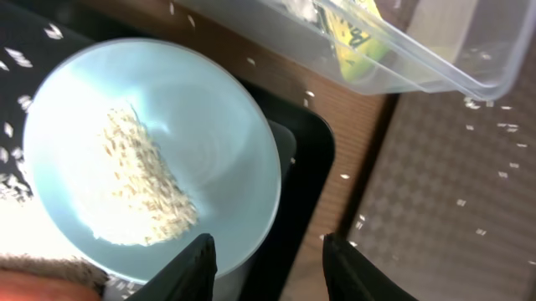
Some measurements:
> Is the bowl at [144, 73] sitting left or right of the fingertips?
Left
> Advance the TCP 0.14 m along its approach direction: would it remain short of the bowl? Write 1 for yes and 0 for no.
0
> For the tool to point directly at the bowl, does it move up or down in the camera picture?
Up
